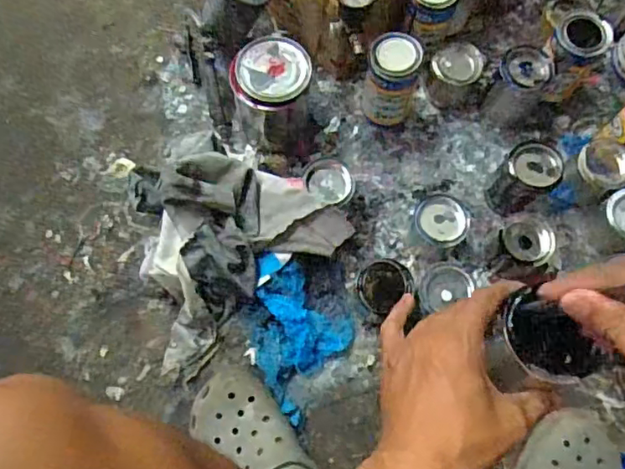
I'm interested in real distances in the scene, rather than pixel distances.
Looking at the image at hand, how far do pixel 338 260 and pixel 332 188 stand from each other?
104 mm

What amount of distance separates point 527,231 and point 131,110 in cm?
60.0

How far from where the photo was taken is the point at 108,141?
0.84 meters

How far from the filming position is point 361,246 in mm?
794

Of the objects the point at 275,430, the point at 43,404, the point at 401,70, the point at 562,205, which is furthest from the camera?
the point at 562,205

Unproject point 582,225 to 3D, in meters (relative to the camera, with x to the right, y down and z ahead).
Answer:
(0.386, -0.013, 0.809)

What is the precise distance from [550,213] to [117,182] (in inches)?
24.48

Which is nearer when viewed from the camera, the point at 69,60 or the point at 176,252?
the point at 176,252

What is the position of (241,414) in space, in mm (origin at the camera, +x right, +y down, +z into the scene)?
(-85, 217, 679)

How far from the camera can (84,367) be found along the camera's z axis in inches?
29.04

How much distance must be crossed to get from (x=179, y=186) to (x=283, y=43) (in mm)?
238

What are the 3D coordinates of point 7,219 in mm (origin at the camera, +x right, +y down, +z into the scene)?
(-428, -21, 797)

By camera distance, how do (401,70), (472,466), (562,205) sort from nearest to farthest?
(472,466) → (401,70) → (562,205)

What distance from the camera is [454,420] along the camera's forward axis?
1.175 ft

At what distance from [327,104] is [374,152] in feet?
0.34

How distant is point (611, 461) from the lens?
0.67 m

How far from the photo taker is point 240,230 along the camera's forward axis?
734mm

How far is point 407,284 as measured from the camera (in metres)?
0.70

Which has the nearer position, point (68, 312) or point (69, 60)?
point (68, 312)

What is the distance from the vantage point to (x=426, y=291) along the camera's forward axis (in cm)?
70.7

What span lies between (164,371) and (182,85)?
0.43m

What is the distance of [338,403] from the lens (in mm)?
738
